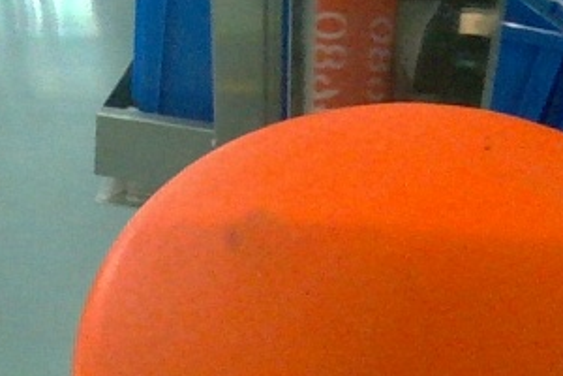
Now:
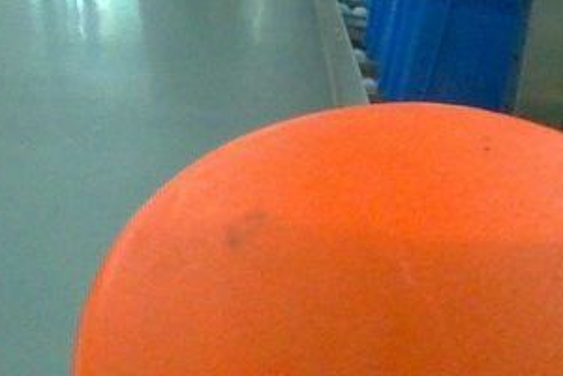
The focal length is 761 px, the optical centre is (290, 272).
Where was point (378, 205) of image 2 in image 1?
moved
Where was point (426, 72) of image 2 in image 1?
[161, 62]
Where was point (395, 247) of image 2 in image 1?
moved
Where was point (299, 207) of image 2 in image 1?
moved
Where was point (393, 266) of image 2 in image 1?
moved
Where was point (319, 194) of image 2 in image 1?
moved
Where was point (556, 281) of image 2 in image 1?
moved
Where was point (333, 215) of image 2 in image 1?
moved
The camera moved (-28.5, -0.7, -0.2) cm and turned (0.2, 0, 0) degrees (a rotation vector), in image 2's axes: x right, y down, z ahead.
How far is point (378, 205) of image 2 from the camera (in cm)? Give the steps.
Same point in image 1: it moved, so can't triangulate
Estimated depth ≈ 8.2 cm
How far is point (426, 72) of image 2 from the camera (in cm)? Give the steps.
Same point in image 1: (161, 62)
Lens distortion: small
With the camera's turn undone = (161, 62) rotated by (-0.2, 0, 0) degrees = (161, 65)
Parallax in x = 161 - 426 = -265 px
Pixels from centre = 161 - 290 = -129 px
Depth = (focal length × move right - pixels from centre × move ahead) / parallax = (761 × (-28.5) - (-129) × (-0.2)) / (-265) = (-21688.5 - 25.8) / (-265) = -21714.3 / (-265) = 81.9 cm
